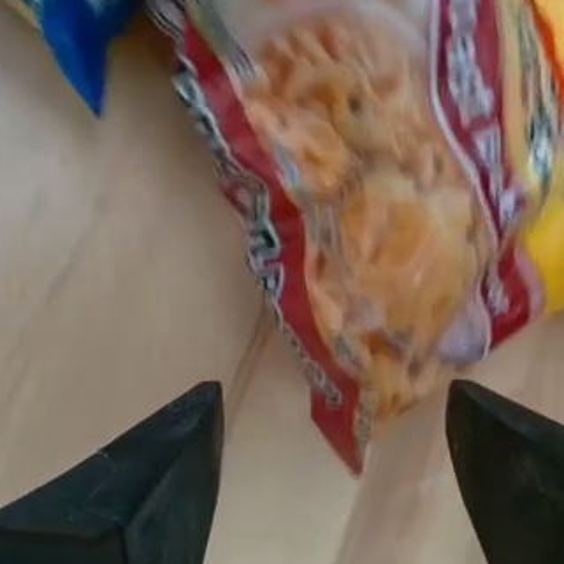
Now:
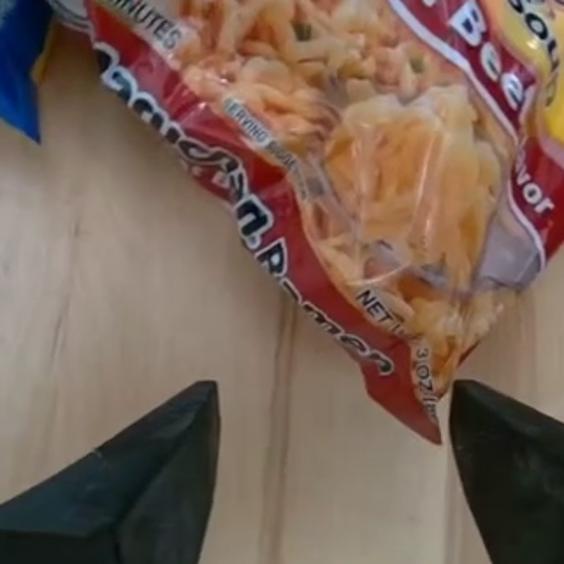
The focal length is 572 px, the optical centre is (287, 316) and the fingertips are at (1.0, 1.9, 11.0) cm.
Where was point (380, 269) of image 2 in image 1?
[357, 320]
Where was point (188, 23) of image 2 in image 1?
[264, 67]
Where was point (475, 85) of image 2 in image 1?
[478, 195]
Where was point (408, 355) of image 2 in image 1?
[356, 395]
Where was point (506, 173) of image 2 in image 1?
[481, 272]
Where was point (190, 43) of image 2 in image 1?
[261, 83]
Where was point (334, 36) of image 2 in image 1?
[380, 118]
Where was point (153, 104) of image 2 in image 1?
[211, 120]
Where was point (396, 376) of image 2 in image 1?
[340, 409]
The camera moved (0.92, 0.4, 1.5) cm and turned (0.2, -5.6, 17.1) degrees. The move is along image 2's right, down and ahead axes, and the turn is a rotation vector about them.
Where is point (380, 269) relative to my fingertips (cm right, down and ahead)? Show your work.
In image 1: (357, 320)
Lens distortion: small
Corrected for the turn = (357, 320) rotated by (-0.2, 5.6, -17.1) degrees = (412, 293)
Disparity in x = 412 − 380 = 32 px
Pixels from centre = 412 − 287 = 125 px
Depth = (focal length × move right − pixels from centre × move ahead) / disparity = (572 × 0.92 − 125 × 1.5) / 32 = (526.24 − 187.5) / 32 = 338.74 / 32 = 10.6 cm
Right of the camera = (x − centre x) × depth / focal length = (380 − 287) × 10.6 / 572 = 1.7 cm
Down from the camera = (y − centre y) × depth / focal length = (269 − 316) × 10.6 / 572 = -0.9 cm
From the fingertips = (right, down, depth) − fingertips = (1.7, -0.9, 10.6) − (1.0, 1.9, 11.0) = (0.7, -2.8, -0.4) cm
Between the fingers? no
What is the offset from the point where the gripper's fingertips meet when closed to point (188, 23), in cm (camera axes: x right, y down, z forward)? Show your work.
In image 1: (264, 67)
Lens distortion: small
Corrected for the turn = (264, 67) rotated by (-0.2, 5.6, -17.1) degrees = (248, 80)
Disparity in x = 248 − 188 = 60 px
Pixels from centre = 248 − 287 = -39 px
Depth = (focal length × move right − pixels from centre × move ahead) / disparity = (572 × 0.92 − (-39) × 1.5) / 60 = (526.24 − (-58.5)) / 60 = 584.74 / 60 = 9.7 cm
Right of the camera = (x − centre x) × depth / focal length = (188 − 287) × 9.7 / 572 = -1.7 cm
Down from the camera = (y − centre y) × depth / focal length = (23 − 316) × 9.7 / 572 = -5.0 cm
From the fingertips = (right, down, depth) − fingertips = (-1.7, -5.0, 9.7) − (1.0, 1.9, 11.0) = (-2.7, -6.9, -1.3) cm
Between the fingers? no
